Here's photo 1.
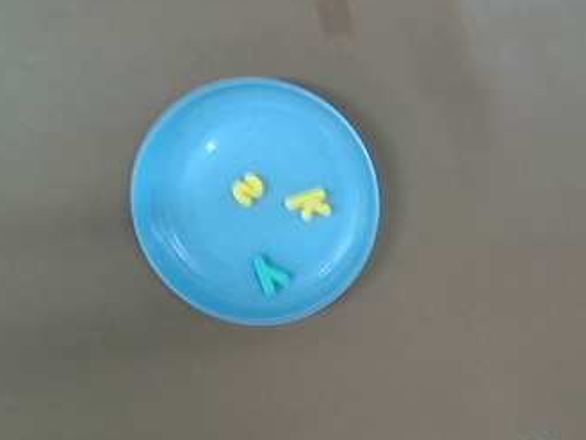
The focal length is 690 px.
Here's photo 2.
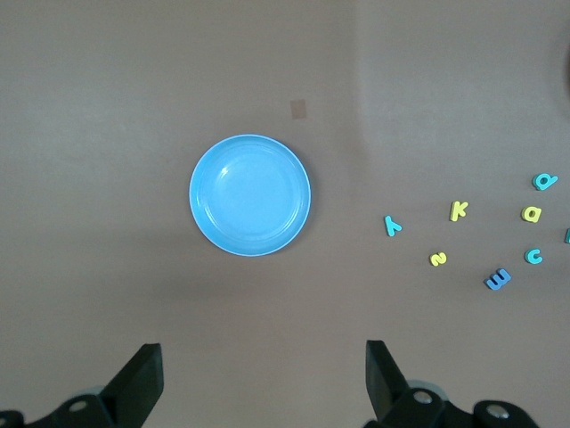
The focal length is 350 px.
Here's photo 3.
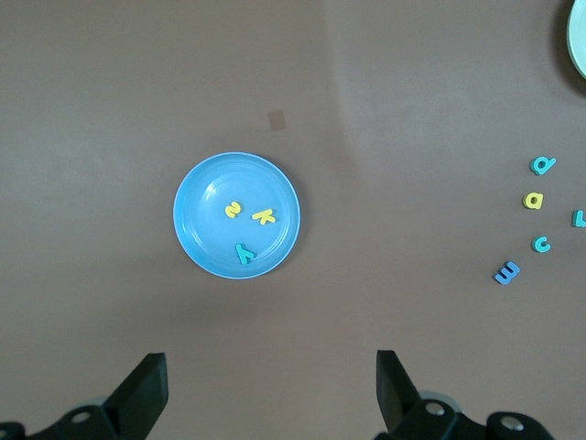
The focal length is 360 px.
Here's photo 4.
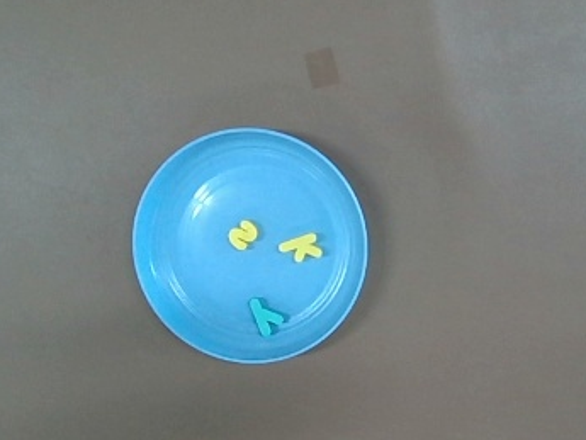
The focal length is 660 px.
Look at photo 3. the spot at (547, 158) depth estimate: 54 cm.
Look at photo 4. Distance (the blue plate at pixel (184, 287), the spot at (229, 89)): 17 cm.
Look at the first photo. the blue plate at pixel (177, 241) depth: 58 cm.
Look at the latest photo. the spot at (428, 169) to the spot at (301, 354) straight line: 20 cm.
